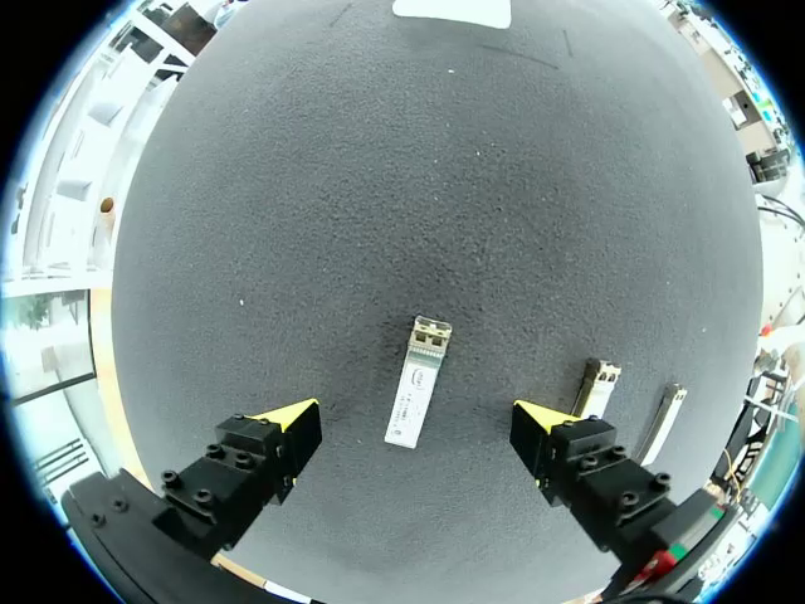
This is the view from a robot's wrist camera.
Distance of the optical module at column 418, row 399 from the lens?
10.3 centimetres
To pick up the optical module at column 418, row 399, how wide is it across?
1.4 centimetres
